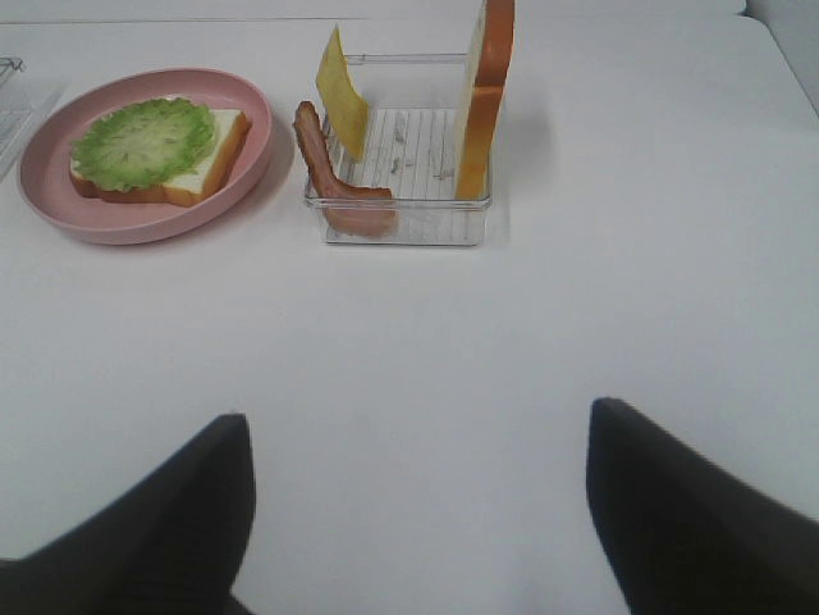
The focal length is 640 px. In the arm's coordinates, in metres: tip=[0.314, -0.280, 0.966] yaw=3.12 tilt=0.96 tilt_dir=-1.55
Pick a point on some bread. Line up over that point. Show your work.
Bread: pixel (490, 50)
Where the gripper would land: below the image
Offset right in the image ≈ 0.045 m
Offset up in the image ≈ 0.319 m
Image right, in the arm's axes = (cos(yaw), sin(yaw)) = (cos(3.12), sin(3.12)) = (-1.000, 0.022)
Image up, in the arm's axes = (-sin(yaw), cos(yaw)) = (-0.022, -1.000)
Move = offset right × image right + offset up × image up = 0.045 × (-1.000, 0.022) + 0.319 × (-0.022, -1.000) = (-0.052, -0.318) m
New position = tip + move = (0.314, -0.280) + (-0.052, -0.318) = (0.262, -0.598) m
Length of the move = √((-0.052)² + (-0.318)²) = 0.322 m
Already lined up (within 0.02 m)? 0.322 ≥ 0.02, so no
